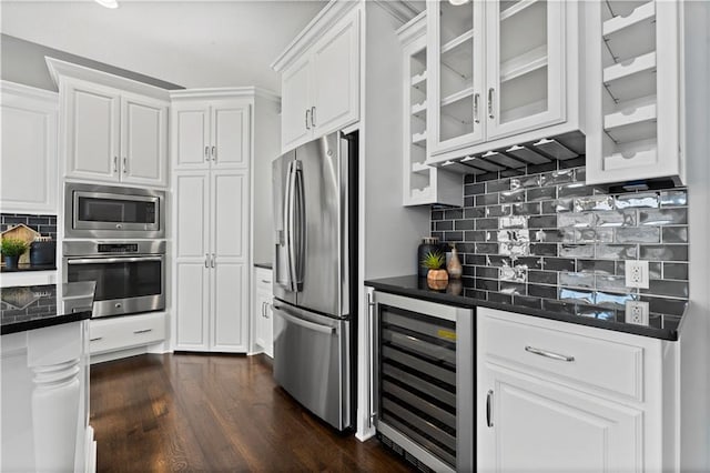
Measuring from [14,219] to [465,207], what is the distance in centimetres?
410

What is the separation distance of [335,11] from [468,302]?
1.92 m

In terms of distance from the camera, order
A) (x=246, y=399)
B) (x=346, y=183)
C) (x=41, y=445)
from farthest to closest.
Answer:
(x=246, y=399)
(x=346, y=183)
(x=41, y=445)

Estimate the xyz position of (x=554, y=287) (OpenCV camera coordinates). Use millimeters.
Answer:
(1011, 256, 1816)

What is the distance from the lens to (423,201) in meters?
2.16

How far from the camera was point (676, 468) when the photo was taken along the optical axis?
3.66 feet

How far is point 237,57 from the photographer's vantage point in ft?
11.5

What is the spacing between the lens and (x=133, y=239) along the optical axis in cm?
347

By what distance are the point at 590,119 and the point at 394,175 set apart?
107 cm

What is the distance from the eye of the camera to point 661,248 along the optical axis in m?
1.48

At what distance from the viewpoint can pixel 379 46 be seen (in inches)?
85.0

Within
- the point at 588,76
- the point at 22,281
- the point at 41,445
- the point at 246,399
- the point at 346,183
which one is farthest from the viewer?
the point at 22,281

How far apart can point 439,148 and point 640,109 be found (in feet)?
2.69

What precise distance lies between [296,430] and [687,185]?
89.4 inches

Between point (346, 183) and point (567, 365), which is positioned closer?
point (567, 365)

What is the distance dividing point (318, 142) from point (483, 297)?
132cm

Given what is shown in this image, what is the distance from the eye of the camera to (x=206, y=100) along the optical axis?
11.9 ft

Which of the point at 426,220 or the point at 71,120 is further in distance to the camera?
the point at 71,120

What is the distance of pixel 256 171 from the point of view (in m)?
3.65

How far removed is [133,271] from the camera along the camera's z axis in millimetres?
3445

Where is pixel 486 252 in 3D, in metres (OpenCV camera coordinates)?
(0.78, 0.09, 2.11)

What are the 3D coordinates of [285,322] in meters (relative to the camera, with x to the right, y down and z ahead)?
(-0.50, 0.62, 2.56)

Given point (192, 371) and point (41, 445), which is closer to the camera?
point (41, 445)
